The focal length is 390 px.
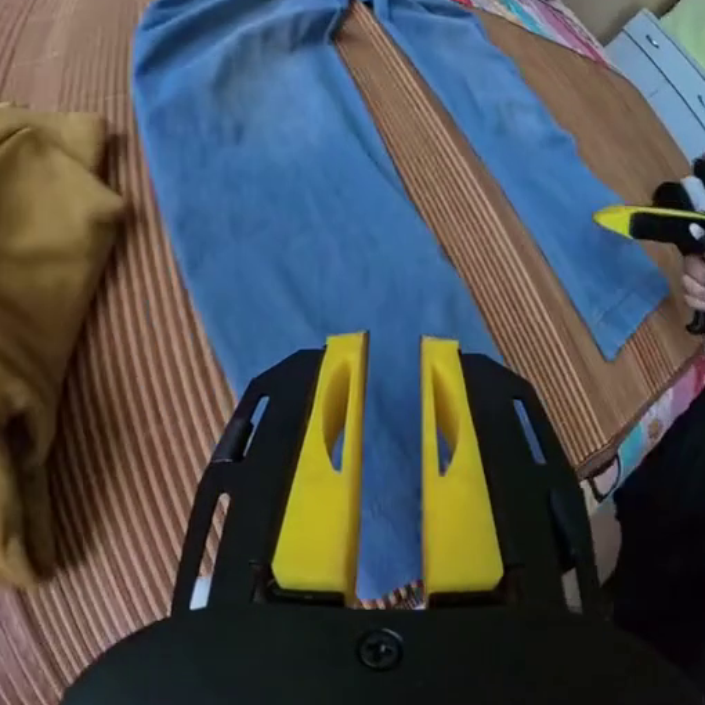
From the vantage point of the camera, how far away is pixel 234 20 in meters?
0.288

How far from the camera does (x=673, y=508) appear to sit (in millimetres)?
457

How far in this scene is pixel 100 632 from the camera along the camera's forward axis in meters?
0.165

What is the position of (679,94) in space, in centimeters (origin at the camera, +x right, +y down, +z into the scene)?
(165.6, -136.0, 128.5)

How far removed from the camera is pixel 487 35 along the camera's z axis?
541 mm

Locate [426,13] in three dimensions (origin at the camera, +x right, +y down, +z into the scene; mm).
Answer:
(100, -535, 468)

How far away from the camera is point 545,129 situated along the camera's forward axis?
0.476 metres

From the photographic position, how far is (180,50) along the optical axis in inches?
10.47

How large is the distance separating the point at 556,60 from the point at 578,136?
0.327 m

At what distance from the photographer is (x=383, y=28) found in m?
0.382

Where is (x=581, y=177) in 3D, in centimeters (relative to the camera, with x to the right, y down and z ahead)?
(32.9, -25.8, 47.4)

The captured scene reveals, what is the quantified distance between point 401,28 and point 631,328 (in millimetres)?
496

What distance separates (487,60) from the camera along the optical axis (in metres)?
0.485

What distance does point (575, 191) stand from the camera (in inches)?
17.64

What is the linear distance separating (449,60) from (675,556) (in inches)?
31.40

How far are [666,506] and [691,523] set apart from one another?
0.172 ft
